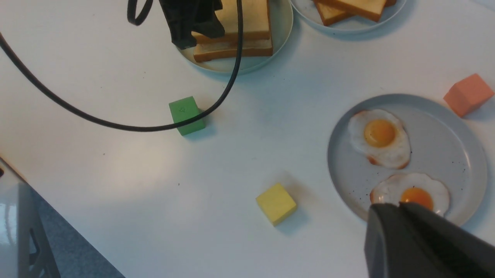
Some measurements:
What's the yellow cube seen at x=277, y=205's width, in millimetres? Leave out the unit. 36
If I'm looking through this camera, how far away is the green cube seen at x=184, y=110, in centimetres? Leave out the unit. 45.6
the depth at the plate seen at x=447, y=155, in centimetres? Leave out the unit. 44.4
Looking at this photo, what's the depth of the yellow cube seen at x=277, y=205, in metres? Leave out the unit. 0.405
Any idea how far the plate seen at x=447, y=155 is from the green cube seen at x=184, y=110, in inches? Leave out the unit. 13.4
